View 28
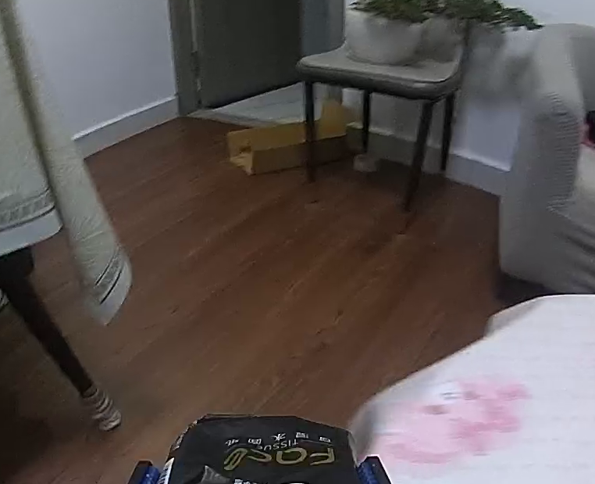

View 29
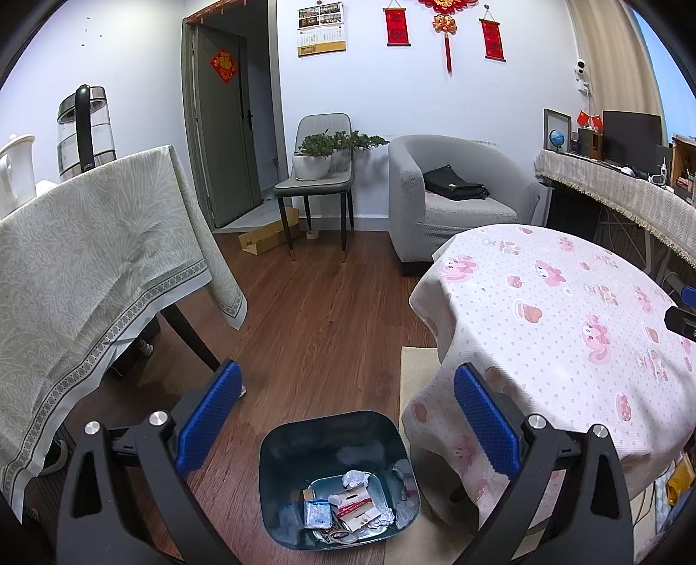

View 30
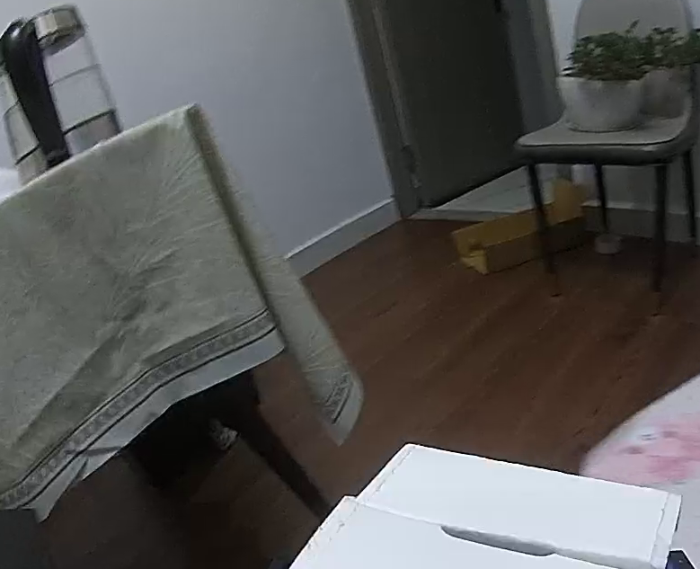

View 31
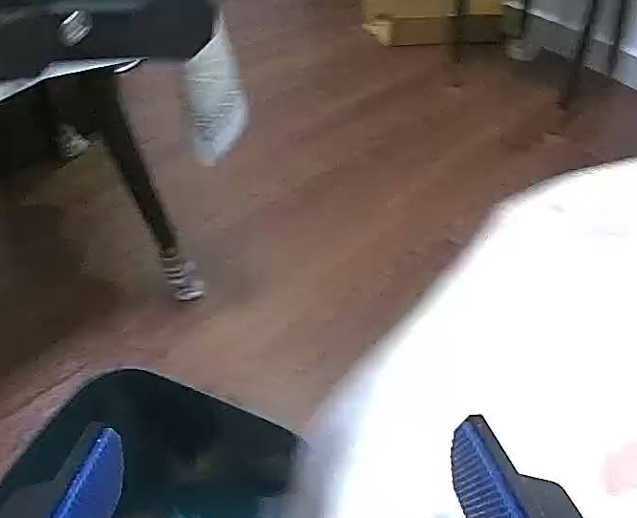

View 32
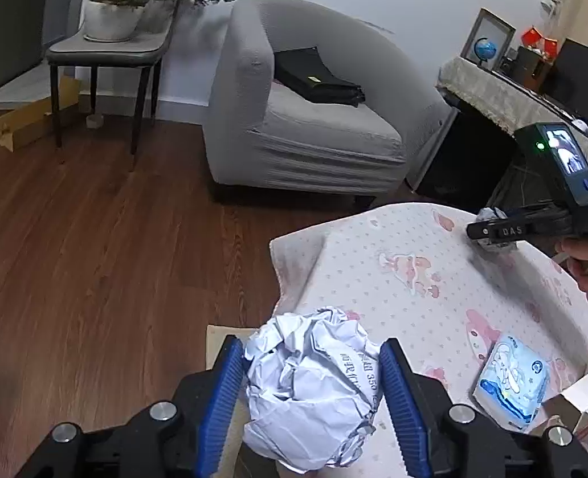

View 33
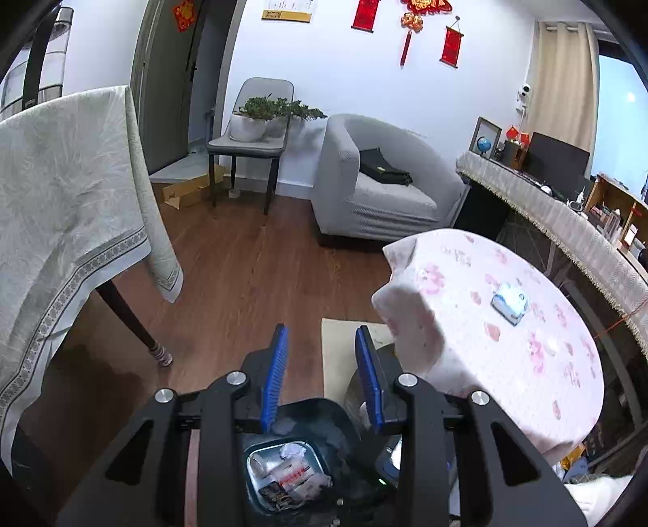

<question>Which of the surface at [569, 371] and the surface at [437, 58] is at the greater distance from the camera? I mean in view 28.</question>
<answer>surface at [437, 58]</answer>
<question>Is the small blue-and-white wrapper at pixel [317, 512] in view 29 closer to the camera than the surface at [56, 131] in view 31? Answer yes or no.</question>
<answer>yes</answer>
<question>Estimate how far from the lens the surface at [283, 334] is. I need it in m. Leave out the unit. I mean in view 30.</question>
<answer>0.62</answer>
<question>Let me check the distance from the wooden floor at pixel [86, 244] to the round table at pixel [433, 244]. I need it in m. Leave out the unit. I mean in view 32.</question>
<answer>0.89</answer>
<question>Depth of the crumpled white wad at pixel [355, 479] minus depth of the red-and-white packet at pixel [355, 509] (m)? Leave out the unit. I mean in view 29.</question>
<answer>0.07</answer>
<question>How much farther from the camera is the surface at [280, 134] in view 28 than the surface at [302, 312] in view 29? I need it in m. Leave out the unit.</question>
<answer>0.61</answer>
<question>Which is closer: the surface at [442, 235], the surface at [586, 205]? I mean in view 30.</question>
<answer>surface at [586, 205]</answer>
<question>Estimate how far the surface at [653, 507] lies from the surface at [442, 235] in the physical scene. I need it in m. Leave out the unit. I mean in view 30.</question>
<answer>2.04</answer>
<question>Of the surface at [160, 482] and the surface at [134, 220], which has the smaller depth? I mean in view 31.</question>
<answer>surface at [160, 482]</answer>
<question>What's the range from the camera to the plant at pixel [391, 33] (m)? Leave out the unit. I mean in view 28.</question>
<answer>1.21</answer>
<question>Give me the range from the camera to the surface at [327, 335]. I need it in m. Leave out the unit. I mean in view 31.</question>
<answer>0.85</answer>
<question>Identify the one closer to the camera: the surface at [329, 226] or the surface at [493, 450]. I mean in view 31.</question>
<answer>surface at [493, 450]</answer>
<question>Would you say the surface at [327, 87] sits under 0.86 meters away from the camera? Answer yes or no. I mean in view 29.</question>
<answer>no</answer>
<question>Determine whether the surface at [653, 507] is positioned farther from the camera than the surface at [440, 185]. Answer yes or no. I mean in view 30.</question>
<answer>no</answer>
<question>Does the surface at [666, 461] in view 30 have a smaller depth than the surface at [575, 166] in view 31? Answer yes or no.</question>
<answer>yes</answer>
